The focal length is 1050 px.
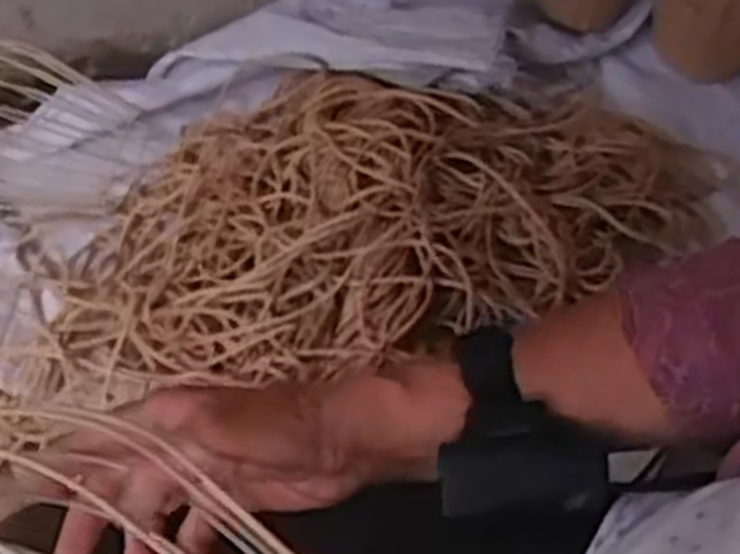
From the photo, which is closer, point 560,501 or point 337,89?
point 560,501

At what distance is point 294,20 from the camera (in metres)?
1.26

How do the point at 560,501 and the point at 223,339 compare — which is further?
the point at 223,339

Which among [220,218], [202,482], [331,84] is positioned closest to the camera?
[202,482]

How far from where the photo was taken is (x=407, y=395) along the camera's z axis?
0.47m

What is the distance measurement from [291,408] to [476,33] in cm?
85.4

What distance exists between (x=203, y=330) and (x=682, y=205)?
547 mm

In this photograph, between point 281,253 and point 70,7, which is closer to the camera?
point 281,253

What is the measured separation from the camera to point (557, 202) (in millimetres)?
1099

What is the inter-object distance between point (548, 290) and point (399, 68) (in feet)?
1.05

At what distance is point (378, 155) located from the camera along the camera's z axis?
1.12 metres

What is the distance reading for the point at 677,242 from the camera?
3.744 feet

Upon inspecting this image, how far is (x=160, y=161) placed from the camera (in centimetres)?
126.0

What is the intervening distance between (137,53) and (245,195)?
1.016 ft

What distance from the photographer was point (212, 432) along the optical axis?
1.481 feet

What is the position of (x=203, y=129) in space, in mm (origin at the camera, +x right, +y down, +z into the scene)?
(-197, -175, 1238)

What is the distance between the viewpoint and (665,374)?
0.45m

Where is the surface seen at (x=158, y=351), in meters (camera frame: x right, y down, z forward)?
(-0.203, 0.071, 1.022)

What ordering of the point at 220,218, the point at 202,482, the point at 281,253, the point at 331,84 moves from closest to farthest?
the point at 202,482 → the point at 281,253 → the point at 220,218 → the point at 331,84

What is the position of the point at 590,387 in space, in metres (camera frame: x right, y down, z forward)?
(0.097, 0.048, 0.460)

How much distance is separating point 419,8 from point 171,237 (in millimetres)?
427

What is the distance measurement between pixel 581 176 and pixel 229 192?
388mm

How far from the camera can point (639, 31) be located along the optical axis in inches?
52.96
